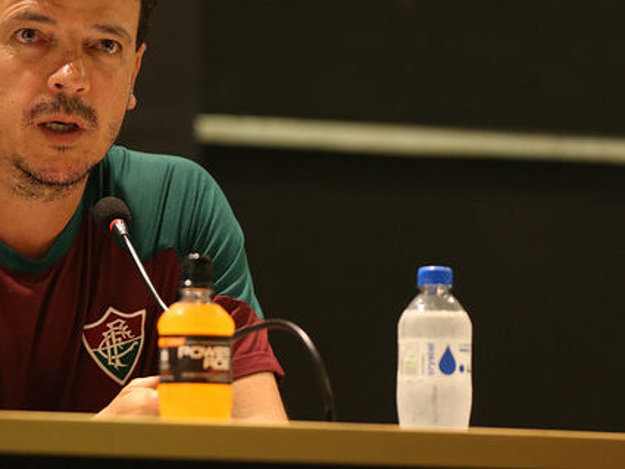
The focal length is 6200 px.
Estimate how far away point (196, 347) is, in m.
4.396
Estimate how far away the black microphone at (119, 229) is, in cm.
464.5
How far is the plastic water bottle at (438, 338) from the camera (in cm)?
454.3
